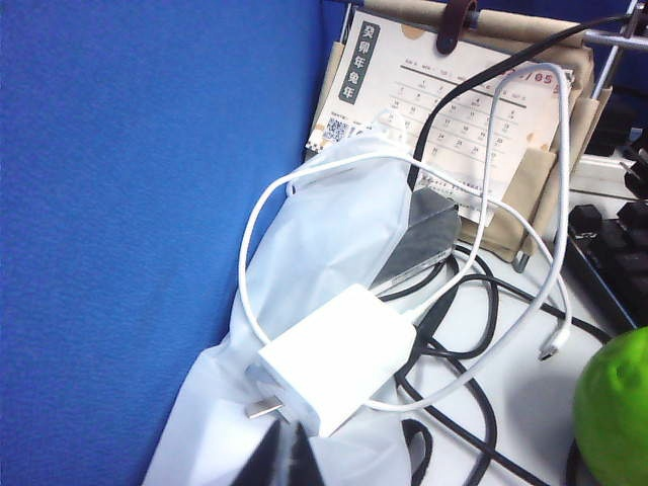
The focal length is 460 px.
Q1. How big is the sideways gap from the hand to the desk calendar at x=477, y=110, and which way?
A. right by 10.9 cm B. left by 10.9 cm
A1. A

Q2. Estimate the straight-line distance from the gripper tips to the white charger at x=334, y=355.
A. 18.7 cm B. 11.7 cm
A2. B

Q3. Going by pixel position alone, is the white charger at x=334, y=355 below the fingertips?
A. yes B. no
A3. B

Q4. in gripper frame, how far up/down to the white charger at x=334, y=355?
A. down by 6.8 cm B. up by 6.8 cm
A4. A

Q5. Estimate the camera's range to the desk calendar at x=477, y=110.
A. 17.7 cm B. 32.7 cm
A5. B

